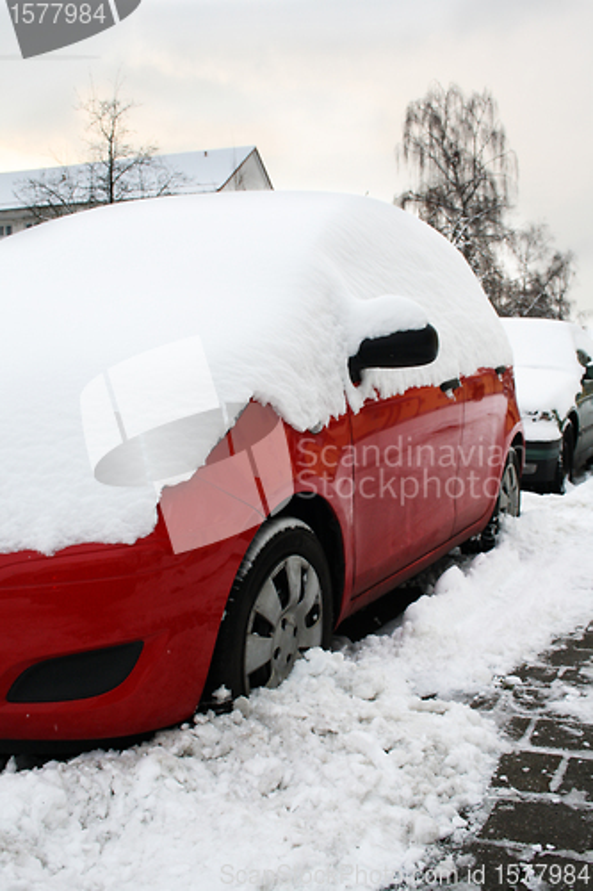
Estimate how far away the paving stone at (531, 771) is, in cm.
207.6
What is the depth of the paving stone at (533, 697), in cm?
253.3
